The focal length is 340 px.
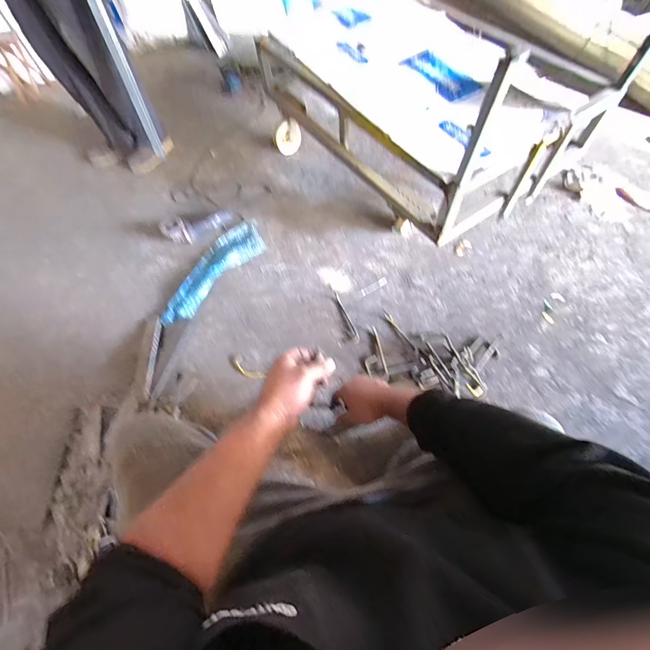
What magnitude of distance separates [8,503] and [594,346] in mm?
1837

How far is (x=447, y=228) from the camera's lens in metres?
1.11

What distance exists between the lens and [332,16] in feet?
4.83

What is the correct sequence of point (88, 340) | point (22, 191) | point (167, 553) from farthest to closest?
point (22, 191) → point (88, 340) → point (167, 553)

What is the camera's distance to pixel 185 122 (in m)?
1.89

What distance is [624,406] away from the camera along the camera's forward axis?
102.1 cm

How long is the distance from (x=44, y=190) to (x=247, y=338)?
133.9cm

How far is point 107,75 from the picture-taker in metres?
1.32

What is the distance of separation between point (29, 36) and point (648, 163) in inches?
105.85

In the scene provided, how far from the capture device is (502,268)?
1296 millimetres

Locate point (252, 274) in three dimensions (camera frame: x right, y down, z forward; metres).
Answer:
(-0.283, -0.199, 1.327)

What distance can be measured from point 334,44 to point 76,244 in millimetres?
1371

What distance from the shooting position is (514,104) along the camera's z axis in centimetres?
116.2

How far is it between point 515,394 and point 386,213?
0.87 m

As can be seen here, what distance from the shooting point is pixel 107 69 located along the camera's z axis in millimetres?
1300

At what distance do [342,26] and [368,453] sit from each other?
1.70 meters

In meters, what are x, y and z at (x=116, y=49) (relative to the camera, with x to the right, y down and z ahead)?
(-0.748, -0.991, 1.222)

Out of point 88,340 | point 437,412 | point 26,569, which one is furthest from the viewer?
point 88,340

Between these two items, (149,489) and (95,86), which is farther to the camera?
(95,86)

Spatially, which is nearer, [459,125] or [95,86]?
[459,125]

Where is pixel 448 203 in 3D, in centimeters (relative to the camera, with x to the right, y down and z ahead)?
(36.0, -35.5, 99.2)

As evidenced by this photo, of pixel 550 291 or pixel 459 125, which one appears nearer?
pixel 459 125

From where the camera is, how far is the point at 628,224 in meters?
1.44
